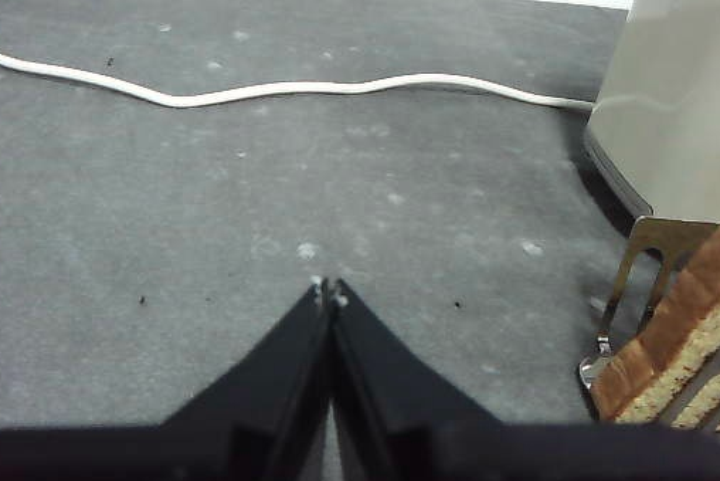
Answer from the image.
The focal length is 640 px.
Left or right: in which direction does the toaster at (x=703, y=70) need to move to be horizontally centred, with the camera kept still?
Answer:
left
In this wrist-camera image, is the bread at (x=715, y=297) closer to the camera than the toaster at (x=703, y=70) or farther from it?
Answer:
closer
Regarding the picture, is the toaster at (x=703, y=70) down or up from the bread at (x=715, y=297)?
Answer:
up
Which side of the bread at (x=715, y=297) are the jaws on in the picture, left or right?
Answer:
left
